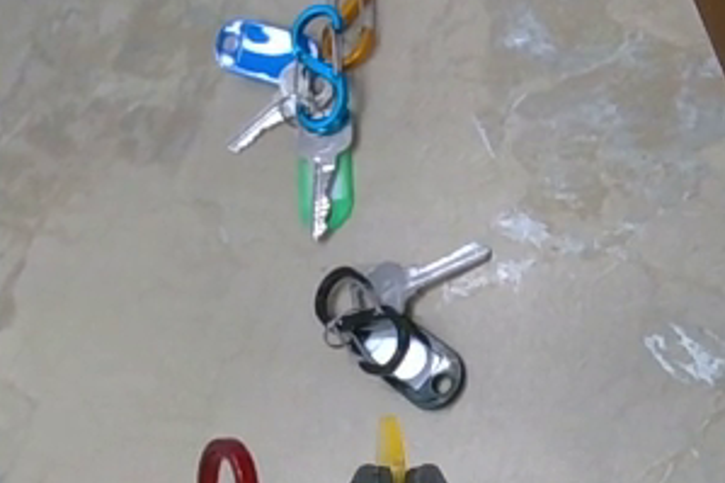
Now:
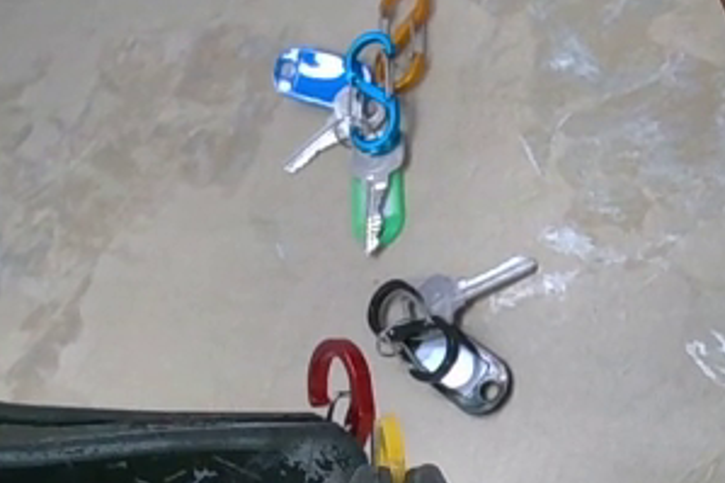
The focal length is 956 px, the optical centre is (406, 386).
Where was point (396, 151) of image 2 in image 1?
[344, 131]
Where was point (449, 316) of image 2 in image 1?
[400, 306]
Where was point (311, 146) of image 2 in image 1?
[256, 125]
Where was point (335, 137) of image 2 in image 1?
[281, 115]
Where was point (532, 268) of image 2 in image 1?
[486, 256]
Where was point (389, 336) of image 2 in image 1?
[337, 326]
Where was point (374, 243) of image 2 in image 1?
[322, 228]
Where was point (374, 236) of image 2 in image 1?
[322, 221]
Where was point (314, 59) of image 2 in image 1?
[258, 33]
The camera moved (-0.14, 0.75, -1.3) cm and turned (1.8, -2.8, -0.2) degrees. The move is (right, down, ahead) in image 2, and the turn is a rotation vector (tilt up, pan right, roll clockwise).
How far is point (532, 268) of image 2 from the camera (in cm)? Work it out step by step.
In image 1: (486, 256)
Lens distortion: small
Without the rotation = (486, 256) rotated by (-1.8, 2.8, 0.2) degrees = (533, 286)
Disparity in y = 286 - 268 = 18 px
Pixels from centre = 286 - 386 = -100 px
Depth = (focal length * move down - pixels from centre * move ahead) / disparity = (956 * 0.75 - (-100) * (-1.3)) / 18 = (717 - 130) / 18 = 587 / 18 = 32.6 cm
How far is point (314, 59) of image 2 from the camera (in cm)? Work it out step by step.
In image 1: (258, 33)
Lens distortion: small
Without the rotation = (258, 33) rotated by (-1.8, 2.8, 0.2) degrees = (308, 68)
Disparity in y = 68 - 59 = 9 px, too small to triangulate
Depth ~ 40.1 cm
